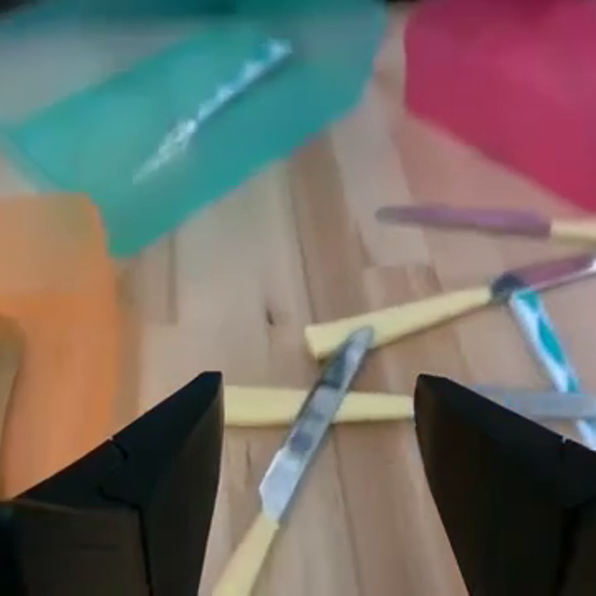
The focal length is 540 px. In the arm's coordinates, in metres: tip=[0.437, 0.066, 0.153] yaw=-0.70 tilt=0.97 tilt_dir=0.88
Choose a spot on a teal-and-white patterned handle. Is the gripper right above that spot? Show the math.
Teal-and-white patterned handle: pixel (527, 307)
Spot straight below the gripper: (302, 550)
Error right in the picture ≈ 0.130 m
Error up in the picture ≈ 0.124 m
Picture right, in the arm's axes = (cos(yaw), sin(yaw)) = (cos(-0.70), sin(-0.70)) = (0.765, -0.644)
Picture up, in the arm's axes = (-sin(yaw), cos(yaw)) = (0.644, 0.765)
Move = error right · picture right + error up · picture up = 0.130 · (0.765, -0.644) + 0.124 · (0.644, 0.765) = (0.179, 0.011) m
New position = tip + move = (0.437, 0.066) + (0.179, 0.011) = (0.616, 0.077) m
Length of the move = √(0.179² + 0.011²) = 0.179 m
Lined up (within 0.02 m)? 0.179 ≥ 0.02, so no
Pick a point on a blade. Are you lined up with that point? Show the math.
Blade: pixel (292, 461)
Spot straight below the gripper: (302, 550)
Error right in the picture ≈ -0.004 m
Error up in the picture ≈ 0.040 m
Picture right, in the arm's axes = (cos(yaw), sin(yaw)) = (cos(-0.70), sin(-0.70)) = (0.765, -0.644)
Picture up, in the arm's axes = (-sin(yaw), cos(yaw)) = (0.644, 0.765)
Move = error right · picture right + error up · picture up = -0.004 · (0.765, -0.644) + 0.040 · (0.644, 0.765) = (0.023, 0.033) m
New position = tip + move = (0.437, 0.066) + (0.023, 0.033) = (0.460, 0.099) m
Length of the move = √(0.023² + 0.033²) = 0.040 m
Lined up (within 0.02 m)? 0.040 ≥ 0.02, so no
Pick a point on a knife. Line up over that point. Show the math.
Knife: pixel (394, 322)
Spot straight below the gripper: (302, 550)
Error right in the picture ≈ 0.055 m
Error up in the picture ≈ 0.117 m
Picture right, in the arm's axes = (cos(yaw), sin(yaw)) = (cos(-0.70), sin(-0.70)) = (0.765, -0.644)
Picture up, in the arm's axes = (-sin(yaw), cos(yaw)) = (0.644, 0.765)
Move = error right · picture right + error up · picture up = 0.055 · (0.765, -0.644) + 0.117 · (0.644, 0.765) = (0.117, 0.054) m
New position = tip + move = (0.437, 0.066) + (0.117, 0.054) = (0.554, 0.120) m
Length of the move = √(0.117² + 0.054²) = 0.129 m
Lined up before the move (within 0.02 m)? 0.129 ≥ 0.02, so no
